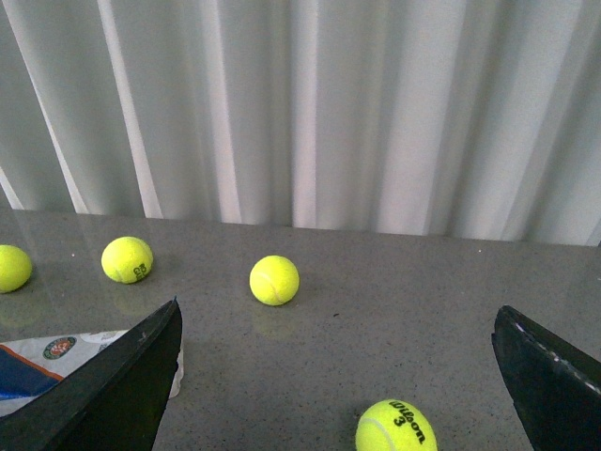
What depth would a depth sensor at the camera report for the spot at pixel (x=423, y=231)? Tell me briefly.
About 70.4 cm from the camera.
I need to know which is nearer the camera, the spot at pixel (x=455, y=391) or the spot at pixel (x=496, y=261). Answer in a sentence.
It looks like the spot at pixel (x=455, y=391) is nearer.
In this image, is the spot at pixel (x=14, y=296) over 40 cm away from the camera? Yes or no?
Yes.
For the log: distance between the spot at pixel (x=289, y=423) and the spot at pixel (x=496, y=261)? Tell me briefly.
About 44.8 cm.
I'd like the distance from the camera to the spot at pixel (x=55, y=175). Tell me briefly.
Looks like 73.2 cm.
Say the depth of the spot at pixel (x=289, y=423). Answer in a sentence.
The camera is 37.2 cm from the spot at pixel (x=289, y=423).
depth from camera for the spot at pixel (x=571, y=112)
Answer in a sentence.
I'd say 59.2 cm.
